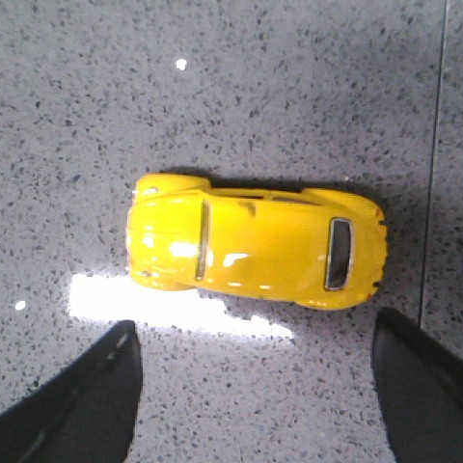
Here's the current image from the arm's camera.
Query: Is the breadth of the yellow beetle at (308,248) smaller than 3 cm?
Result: Nope
